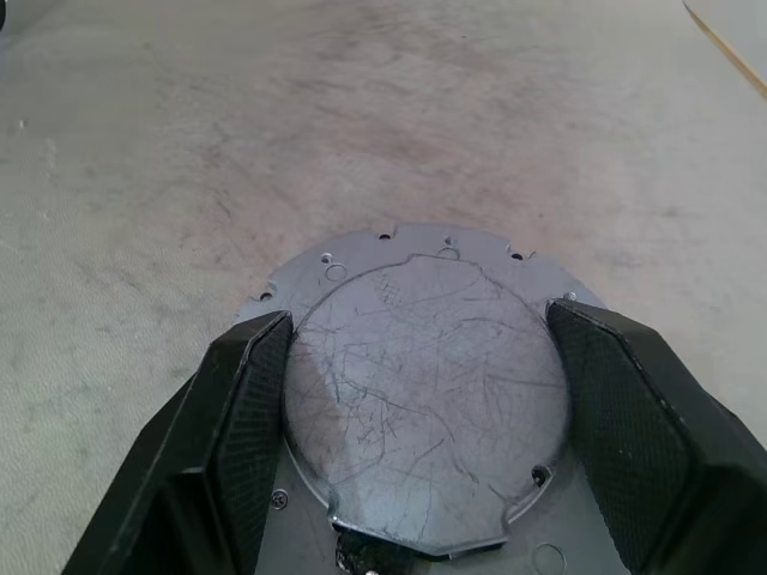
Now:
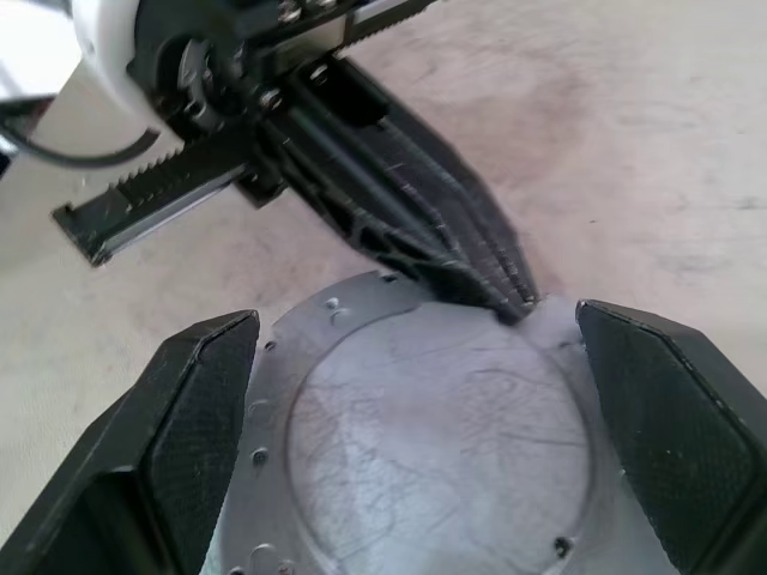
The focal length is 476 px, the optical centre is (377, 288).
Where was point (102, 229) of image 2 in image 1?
moved
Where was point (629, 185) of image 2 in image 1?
[574, 185]
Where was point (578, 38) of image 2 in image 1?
[533, 44]
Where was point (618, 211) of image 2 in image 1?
[564, 207]
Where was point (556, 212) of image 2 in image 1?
[509, 203]
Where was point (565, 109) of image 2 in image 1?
[519, 109]
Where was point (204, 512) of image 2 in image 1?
on the gripper
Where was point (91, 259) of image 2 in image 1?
moved
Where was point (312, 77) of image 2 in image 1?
moved
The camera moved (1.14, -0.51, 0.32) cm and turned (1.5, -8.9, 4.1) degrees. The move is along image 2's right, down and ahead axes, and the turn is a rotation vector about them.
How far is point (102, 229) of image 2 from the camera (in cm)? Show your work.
In image 1: it moved, so can't triangulate
Depth ≈ 10.5 cm
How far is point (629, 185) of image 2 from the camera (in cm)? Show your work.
In image 1: (574, 185)
Lens distortion: small
Without the rotation = (574, 185) rotated by (-1.5, 8.9, -4.1) degrees = (657, 173)
Parallax in x = 657 − 629 = 28 px
Pixels from centre = 657 − 377 = 280 px
Depth = (focal length × move right − pixels from centre × move ahead) / parallax = (476 × 1.14 − 280 × 0.32) / 28 = (542.64 − 89.6) / 28 = 453.04 / 28 = 16.2 cm
